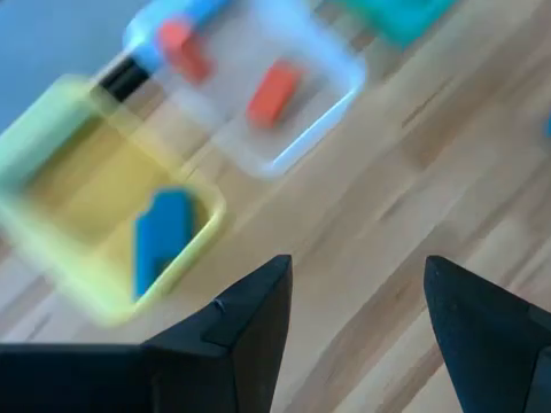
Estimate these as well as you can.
How far do the arm's fingertips sit from the yellow plastic bin at x=67, y=178?

37.3 cm

How far does the TCP still need to travel forward to reach the level of the orange block at x=280, y=82?

28.8 cm

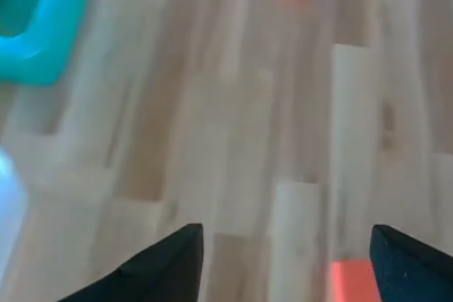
How far do the arm's fingertips sit from the teal bin at x=9, y=56?

26.2 cm

How far does the TCP still need to travel forward to reach the level of the block at x=357, y=301?

11.7 cm

